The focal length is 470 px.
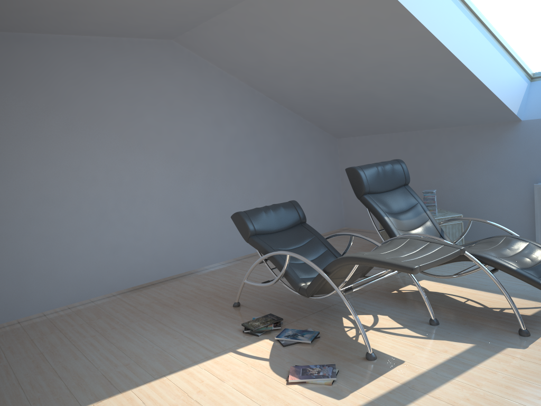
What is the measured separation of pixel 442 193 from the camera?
20.4 feet

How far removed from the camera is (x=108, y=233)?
5386 millimetres

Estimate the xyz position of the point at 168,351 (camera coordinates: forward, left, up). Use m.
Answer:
(3.77, 0.82, -1.19)

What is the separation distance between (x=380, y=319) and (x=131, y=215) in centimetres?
314

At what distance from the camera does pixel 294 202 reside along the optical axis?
4.77 metres

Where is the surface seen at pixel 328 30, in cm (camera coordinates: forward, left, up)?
(461, -57, 169)

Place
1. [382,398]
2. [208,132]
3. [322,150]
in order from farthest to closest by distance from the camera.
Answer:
[322,150]
[208,132]
[382,398]

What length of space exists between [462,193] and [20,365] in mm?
5193

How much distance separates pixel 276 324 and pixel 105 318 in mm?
1853

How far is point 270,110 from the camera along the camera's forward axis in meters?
6.73

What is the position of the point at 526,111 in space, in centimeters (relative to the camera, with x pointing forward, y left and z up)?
(527, -288, 102)

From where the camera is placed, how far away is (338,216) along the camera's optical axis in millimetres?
7655

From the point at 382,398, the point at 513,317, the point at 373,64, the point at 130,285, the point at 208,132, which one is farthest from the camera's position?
the point at 208,132

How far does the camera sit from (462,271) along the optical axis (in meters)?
3.94

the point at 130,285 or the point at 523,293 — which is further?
the point at 130,285

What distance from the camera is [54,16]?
171 inches

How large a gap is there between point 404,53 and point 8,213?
4.30 metres

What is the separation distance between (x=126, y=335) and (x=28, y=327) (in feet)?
4.07

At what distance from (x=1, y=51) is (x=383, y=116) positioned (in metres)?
4.48

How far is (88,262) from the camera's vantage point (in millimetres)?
5268

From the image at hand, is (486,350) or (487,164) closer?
(486,350)

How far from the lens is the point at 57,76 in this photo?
4999mm

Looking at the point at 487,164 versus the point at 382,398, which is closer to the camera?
the point at 382,398
